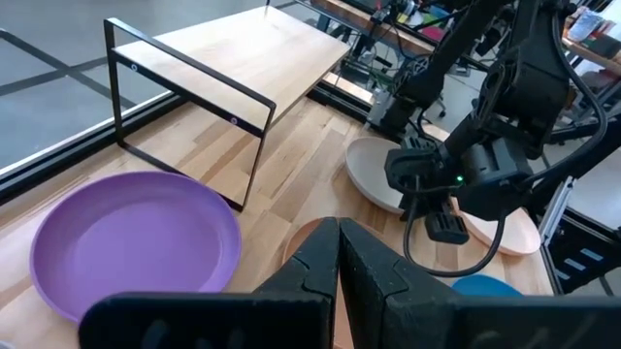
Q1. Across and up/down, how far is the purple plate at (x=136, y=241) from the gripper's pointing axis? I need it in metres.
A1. To center the purple plate at (x=136, y=241) on the tool axis, the gripper moves 0.209 metres left and 0.133 metres down.

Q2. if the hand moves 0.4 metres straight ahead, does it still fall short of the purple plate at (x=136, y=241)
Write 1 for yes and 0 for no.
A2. 0

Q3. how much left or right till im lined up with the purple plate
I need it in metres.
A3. The TCP must translate sideways to align with the purple plate, by 0.209 metres left.

